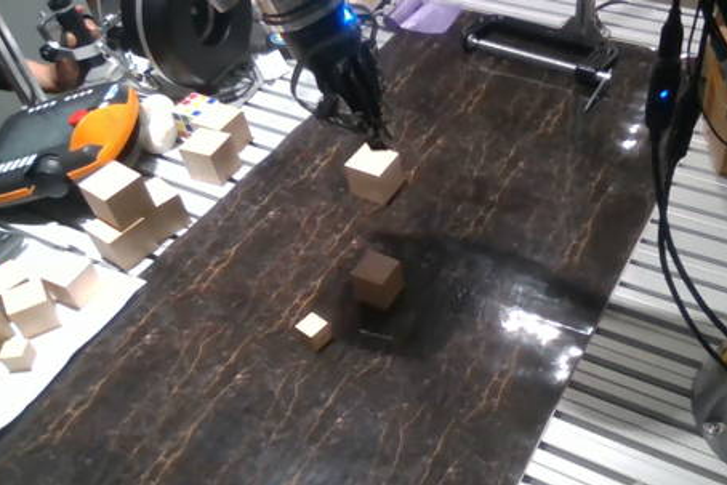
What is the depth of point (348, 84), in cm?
76.3
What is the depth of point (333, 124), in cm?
76.8
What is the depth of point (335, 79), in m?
0.75
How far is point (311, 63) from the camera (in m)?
0.73
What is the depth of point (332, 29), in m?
0.71
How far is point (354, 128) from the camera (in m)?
0.78
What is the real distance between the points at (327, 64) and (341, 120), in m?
0.06
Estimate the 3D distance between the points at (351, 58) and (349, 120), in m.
0.07
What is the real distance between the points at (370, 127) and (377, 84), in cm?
4.9
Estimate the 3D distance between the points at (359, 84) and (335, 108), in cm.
5.9
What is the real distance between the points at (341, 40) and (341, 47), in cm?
0.6
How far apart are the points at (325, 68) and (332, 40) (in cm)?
2.9
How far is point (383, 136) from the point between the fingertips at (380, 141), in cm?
0.7
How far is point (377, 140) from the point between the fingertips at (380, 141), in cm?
2.0
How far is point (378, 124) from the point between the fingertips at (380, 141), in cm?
2.2
